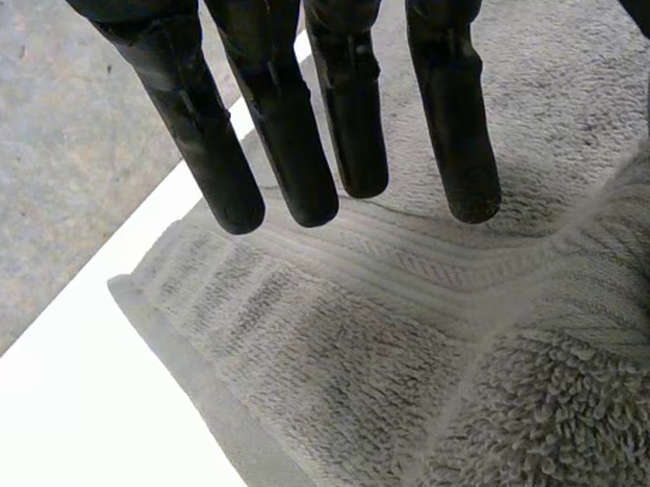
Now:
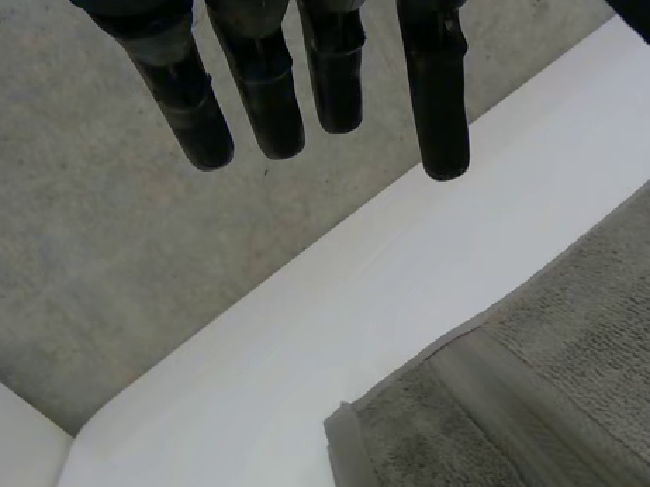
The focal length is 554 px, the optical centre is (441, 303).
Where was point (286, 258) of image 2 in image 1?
[162, 173]
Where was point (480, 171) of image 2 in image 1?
hidden
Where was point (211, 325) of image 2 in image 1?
[89, 266]
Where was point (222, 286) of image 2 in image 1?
[91, 218]
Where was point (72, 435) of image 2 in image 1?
out of view
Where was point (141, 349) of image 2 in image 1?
[4, 311]
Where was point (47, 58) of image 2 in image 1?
out of view
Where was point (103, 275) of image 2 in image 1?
out of view
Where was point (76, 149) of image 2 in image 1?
out of view
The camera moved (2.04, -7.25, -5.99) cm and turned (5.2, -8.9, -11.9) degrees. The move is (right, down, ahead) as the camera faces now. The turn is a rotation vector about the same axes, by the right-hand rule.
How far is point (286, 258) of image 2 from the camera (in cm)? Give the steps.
Same point in image 1: (162, 173)
Lens distortion: small
With the camera's turn undone = (162, 173) rotated by (-5.2, 8.9, 11.9) degrees = (291, 189)
Parallax in y = 189 - 258 = -69 px
Pixels from centre = 189 - 303 = -114 px
Depth = (focal length * move down - pixels from centre * move ahead) / parallax = (554 * (-7.25) - (-114) * (-5.99)) / (-69) = (-4016.5 - 682.86) / (-69) = -4699.36 / (-69) = 68.1 cm
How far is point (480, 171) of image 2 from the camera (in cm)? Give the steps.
Same point in image 1: hidden, so can't triangulate
Depth by eye: about 58.8 cm
